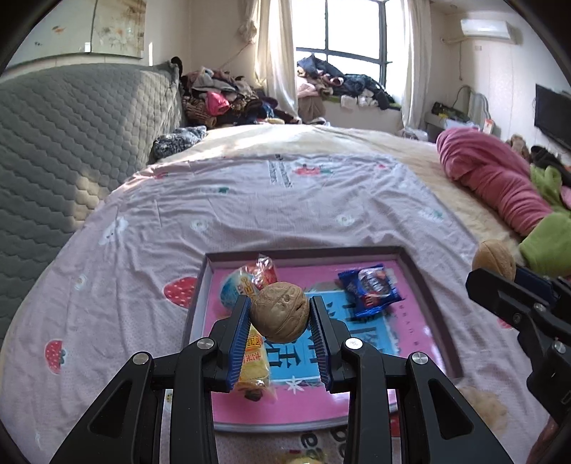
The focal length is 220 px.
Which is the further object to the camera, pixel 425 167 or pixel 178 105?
pixel 178 105

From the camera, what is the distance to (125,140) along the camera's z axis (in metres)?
0.672

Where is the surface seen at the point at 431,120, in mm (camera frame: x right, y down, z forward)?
(1993, -1649, 2074)

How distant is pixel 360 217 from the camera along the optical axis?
40.9 centimetres

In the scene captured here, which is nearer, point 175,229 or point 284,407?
point 284,407

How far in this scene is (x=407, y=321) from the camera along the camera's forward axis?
0.797ft

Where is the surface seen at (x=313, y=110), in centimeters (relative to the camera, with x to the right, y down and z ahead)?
(35.3, -151.0, 214.6)

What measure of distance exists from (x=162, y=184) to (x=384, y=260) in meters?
0.581

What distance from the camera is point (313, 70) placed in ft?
6.614

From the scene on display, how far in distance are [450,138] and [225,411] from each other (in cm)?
101.5

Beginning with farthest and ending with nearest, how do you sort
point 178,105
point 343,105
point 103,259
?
point 343,105 → point 178,105 → point 103,259

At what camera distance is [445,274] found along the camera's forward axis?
0.299 m

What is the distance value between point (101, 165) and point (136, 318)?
0.660 meters

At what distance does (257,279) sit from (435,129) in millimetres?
3168

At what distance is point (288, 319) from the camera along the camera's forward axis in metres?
0.102

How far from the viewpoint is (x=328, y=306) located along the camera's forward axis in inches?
10.56

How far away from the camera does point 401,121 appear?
2213mm

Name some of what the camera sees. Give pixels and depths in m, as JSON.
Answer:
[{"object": "blue snack packet", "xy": [371, 288], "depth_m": 0.258}, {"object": "yellow wrapped snack", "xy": [254, 361], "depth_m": 0.193}, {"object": "dark wrinkled walnut", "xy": [279, 311], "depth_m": 0.103}, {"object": "pink strawberry-print sheet", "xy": [286, 207], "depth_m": 0.432}, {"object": "pink tray", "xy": [415, 287], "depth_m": 0.274}, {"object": "round red-blue sweet", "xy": [250, 278], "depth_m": 0.243}]
